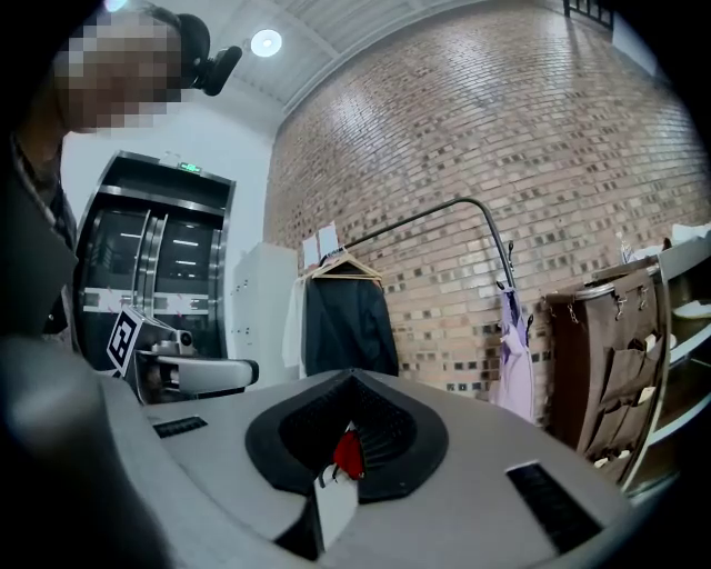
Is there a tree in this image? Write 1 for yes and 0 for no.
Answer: 0
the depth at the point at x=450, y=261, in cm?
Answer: Looks like 83.6 cm.
